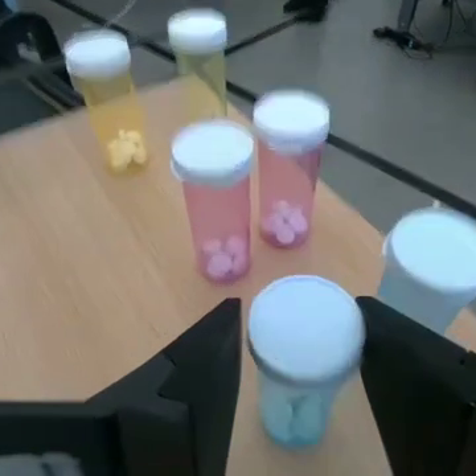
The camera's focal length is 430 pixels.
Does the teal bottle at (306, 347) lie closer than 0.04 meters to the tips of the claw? Yep.
